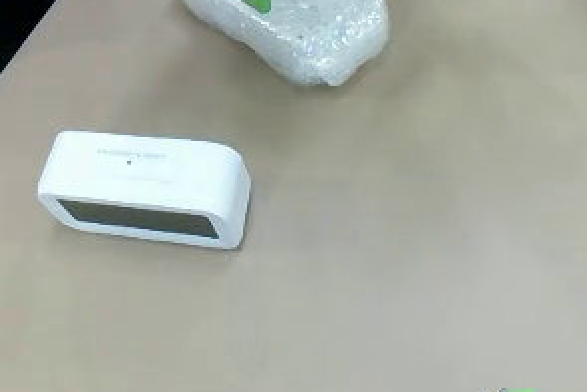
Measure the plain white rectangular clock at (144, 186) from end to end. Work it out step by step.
Actual size ~ 13.8 cm
Endpoints: (41, 173), (247, 199)
Apparent size = sqrt((247 - 41)**2 + (199 - 173)**2) = 208 px
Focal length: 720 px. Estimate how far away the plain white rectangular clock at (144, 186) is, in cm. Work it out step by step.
Depth = focal length * actual size / apparent size = 720 * 13.8 / 208 = 47.8 cm
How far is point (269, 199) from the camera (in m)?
0.51
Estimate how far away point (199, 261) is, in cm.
50.2
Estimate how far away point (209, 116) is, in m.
0.54
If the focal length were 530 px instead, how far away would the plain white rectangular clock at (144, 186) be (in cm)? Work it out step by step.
Depth = focal length * actual size / apparent size = 530 * 13.8 / 208 = 35.2 cm
